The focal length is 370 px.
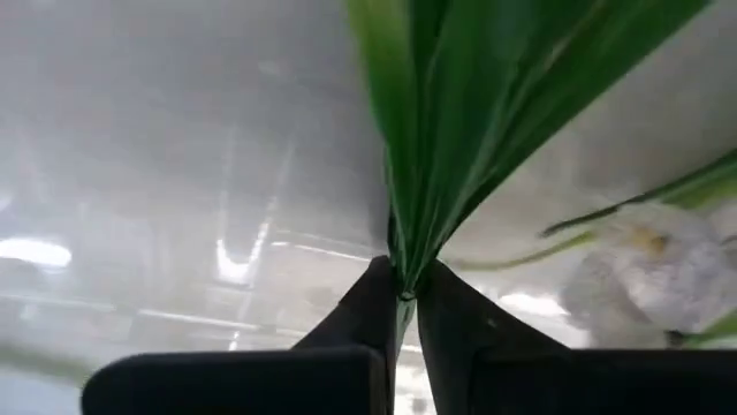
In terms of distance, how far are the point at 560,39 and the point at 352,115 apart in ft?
0.15

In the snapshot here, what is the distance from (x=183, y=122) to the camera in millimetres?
89

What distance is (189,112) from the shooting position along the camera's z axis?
87mm

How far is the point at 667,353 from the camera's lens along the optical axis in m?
0.04

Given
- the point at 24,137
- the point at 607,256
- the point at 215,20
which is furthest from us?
the point at 607,256

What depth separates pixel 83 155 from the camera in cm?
9.7

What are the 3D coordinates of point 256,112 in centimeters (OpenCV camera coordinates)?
(-2.7, -2.3, 8.6)

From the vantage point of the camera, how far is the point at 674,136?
0.292ft

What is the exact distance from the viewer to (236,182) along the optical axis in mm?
103

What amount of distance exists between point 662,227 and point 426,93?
0.09m

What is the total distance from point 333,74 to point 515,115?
0.139 ft

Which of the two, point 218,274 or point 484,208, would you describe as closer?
point 484,208

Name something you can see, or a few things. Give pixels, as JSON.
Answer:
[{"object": "green stem", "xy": [405, 249]}]

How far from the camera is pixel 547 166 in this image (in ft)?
0.31

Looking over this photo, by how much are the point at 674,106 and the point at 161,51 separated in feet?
0.37

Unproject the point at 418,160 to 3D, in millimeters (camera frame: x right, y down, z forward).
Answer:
(11, -12, 90)

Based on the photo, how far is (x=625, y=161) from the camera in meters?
0.10

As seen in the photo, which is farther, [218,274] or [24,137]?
[218,274]
